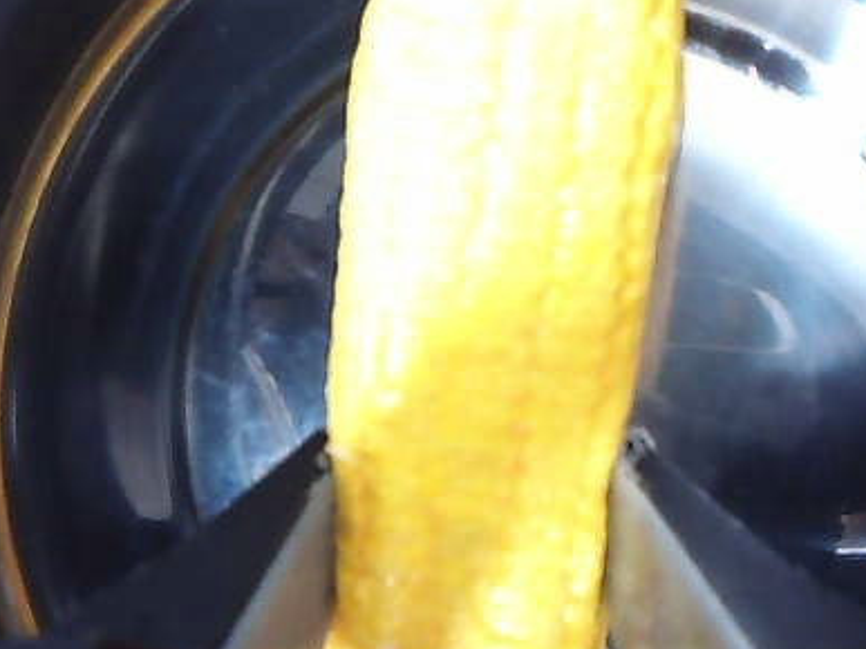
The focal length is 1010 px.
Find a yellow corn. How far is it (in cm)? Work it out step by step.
Position in the image: (513, 113)
Endpoints: (342, 241), (650, 270)
Apparent size = √((650 − 342)² + (270 − 241)²) = 309 px
Physical size ≈ 3.6 cm
Distance = focal length × physical size / apparent size = 1010 × 3.6 / 309 = 11.8 cm
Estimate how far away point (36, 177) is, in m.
0.158
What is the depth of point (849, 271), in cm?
17.4
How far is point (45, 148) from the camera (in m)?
0.157
